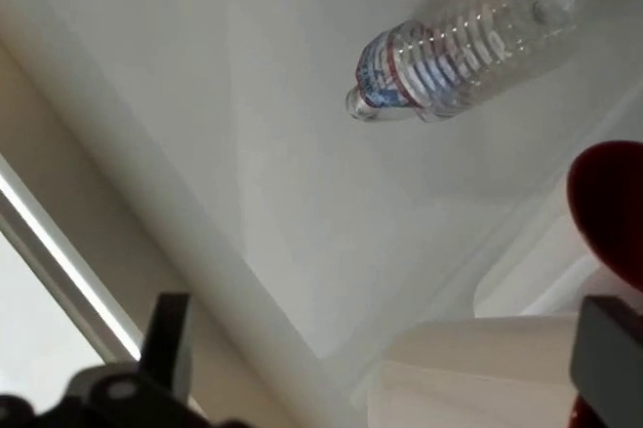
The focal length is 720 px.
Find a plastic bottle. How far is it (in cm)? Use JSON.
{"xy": [441, 64], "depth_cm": 44.9}
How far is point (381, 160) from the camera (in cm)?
63.2
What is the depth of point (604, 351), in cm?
14.7
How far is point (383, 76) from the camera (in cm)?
48.2
